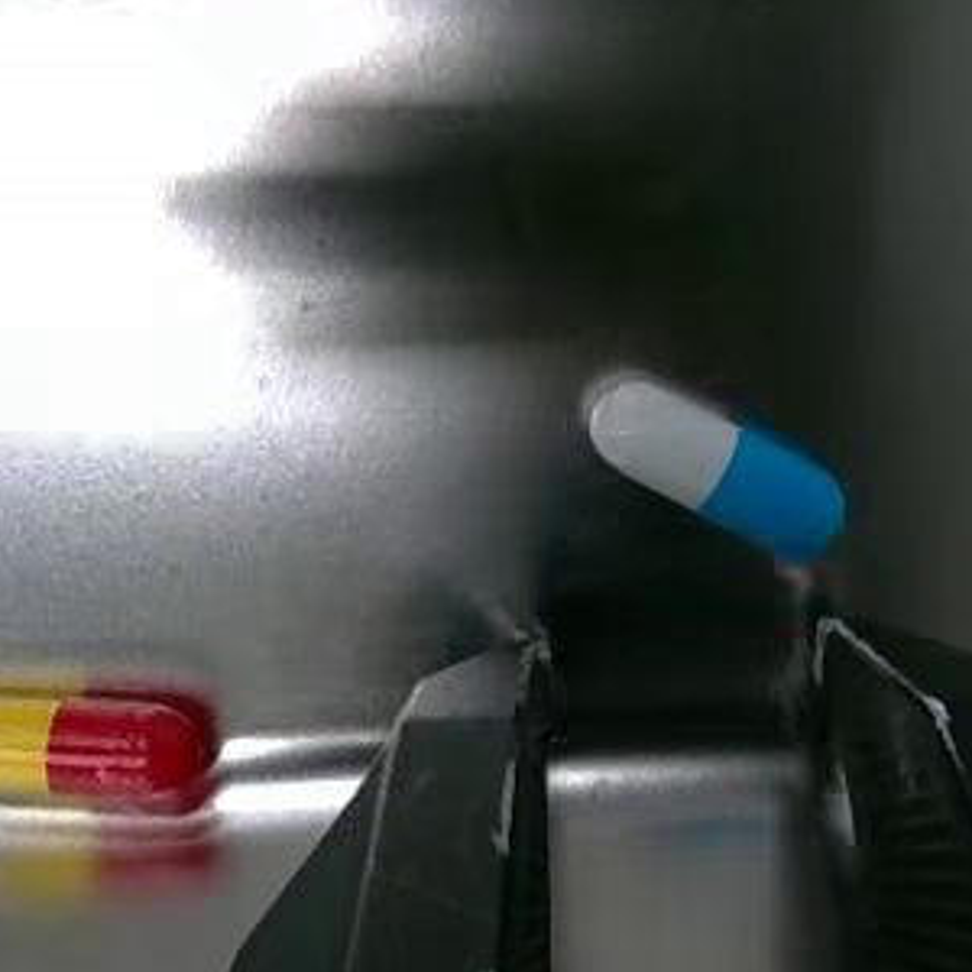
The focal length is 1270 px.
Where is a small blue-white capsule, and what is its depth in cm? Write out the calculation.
Location: (737, 474)
Endpoints: (594, 399), (836, 531)
Apparent size = √((836 - 594)² + (531 - 399)²) = 276 px
True size ≈ 2.1 cm
Depth = focal length × true size / apparent size = 1270 × 2.1 / 276 = 9.7 cm
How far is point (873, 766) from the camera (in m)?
0.089
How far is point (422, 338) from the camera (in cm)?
9.3
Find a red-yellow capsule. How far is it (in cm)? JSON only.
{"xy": [8, 746], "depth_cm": 9.7}
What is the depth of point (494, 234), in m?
0.091
